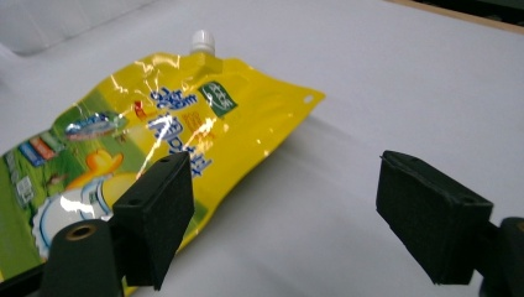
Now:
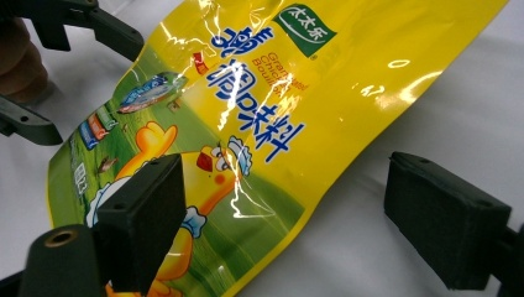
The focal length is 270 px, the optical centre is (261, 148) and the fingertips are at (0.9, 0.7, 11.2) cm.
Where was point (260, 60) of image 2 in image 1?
[187, 115]
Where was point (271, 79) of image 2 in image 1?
[193, 129]
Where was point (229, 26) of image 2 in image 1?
[164, 85]
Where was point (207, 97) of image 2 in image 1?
[147, 136]
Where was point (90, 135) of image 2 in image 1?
[36, 155]
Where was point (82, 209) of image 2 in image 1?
[26, 213]
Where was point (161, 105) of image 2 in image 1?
[109, 138]
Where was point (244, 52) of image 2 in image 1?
[176, 109]
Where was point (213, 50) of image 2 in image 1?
[150, 101]
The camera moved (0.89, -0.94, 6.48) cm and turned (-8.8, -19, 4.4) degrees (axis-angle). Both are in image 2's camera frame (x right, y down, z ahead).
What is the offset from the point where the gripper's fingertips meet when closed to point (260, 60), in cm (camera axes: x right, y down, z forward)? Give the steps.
Match in image 1: (187, 115)
Lens distortion: small
With the camera's turn undone = (187, 115) rotated by (8.8, 19, -4.4) degrees = (274, 76)
Parallax in y = 76 - 60 = 16 px
Pixels from centre = 76 - 148 = -72 px
Depth = (focal length * move down - pixels from centre * move ahead) / parallax = (270 * (-0.94) - (-72) * 6.48) / 16 = (-253.8 - (-466.56)) / 16 = 212.76 / 16 = 13.3 cm
Right of the camera = (x - centre x) * depth / focal length = (260 - 261) * 13.3 / 270 = 0.0 cm
Down from the camera = (y - centre y) * depth / focal length = (60 - 148) * 13.3 / 270 = -4.3 cm
Offset = (right, down, depth) - fingertips = (0.0, -4.3, 13.3) - (0.9, 0.7, 11.2) = (-0.9, -5.0, 2.1) cm
Between the fingers? no
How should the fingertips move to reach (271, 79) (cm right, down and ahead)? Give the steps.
Match in image 1: (193, 129)
Lens distortion: small, but the parallax is too slight for a reliable depth
Depth by eye: about 12.0 cm
Right of the camera = (x - centre x) * depth / focal length = (271 - 261) * 12.0 / 270 = 0.4 cm
Down from the camera = (y - centre y) * depth / focal length = (79 - 148) * 12.0 / 270 = -3.1 cm
Offset = (right, down, depth) - fingertips = (0.4, -3.1, 12.0) - (0.9, 0.7, 11.2) = (-0.5, -3.8, 0.8) cm
Between the fingers? no
